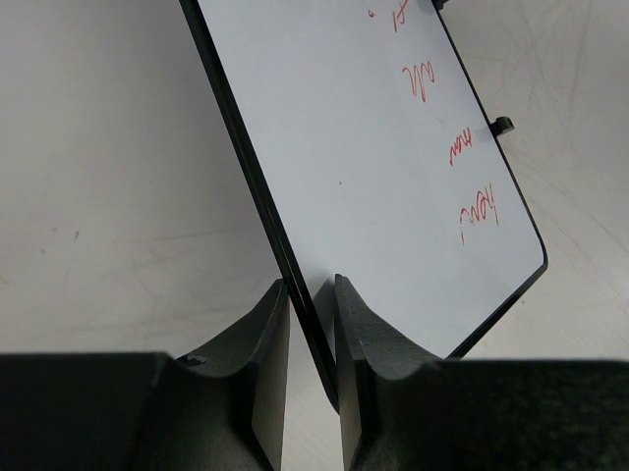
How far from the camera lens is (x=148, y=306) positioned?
1.024 ft

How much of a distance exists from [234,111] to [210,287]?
198mm

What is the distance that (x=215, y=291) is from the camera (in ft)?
1.056

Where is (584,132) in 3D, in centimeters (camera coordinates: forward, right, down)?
(39.5, 27.7, -11.3)

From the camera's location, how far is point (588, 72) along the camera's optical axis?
40.7cm

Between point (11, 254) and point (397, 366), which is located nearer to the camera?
point (397, 366)

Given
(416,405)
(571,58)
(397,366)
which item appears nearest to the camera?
(416,405)

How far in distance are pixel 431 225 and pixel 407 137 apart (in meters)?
0.055

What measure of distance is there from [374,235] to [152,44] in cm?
29.4

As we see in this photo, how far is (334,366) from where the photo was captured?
0.147 metres

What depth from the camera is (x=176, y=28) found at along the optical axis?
350mm

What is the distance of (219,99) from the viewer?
0.156 meters

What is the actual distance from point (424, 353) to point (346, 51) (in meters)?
0.192

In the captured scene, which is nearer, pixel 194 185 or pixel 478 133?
pixel 478 133

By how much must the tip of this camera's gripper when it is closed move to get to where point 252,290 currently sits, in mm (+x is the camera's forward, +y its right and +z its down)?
(177, -53, 24)

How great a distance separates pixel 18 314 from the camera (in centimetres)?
29.7

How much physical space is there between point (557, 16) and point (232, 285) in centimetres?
44.3

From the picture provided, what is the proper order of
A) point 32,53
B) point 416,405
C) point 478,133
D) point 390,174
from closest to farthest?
point 416,405, point 390,174, point 478,133, point 32,53

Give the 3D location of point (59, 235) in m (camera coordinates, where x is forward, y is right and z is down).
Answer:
(0.310, -0.209, -0.005)

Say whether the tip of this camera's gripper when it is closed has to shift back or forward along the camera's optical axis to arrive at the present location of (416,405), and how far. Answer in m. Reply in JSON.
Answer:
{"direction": "back", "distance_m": 0.113}

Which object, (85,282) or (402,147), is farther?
(85,282)

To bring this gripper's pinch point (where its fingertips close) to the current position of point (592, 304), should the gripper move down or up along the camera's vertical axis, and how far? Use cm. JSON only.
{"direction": "down", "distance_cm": 4.3}

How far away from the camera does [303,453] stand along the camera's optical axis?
0.312m

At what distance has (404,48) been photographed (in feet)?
0.863

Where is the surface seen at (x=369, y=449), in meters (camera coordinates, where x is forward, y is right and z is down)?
(0.060, 0.008, 0.033)

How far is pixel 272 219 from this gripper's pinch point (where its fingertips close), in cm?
3.1

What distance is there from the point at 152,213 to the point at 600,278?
42.2cm
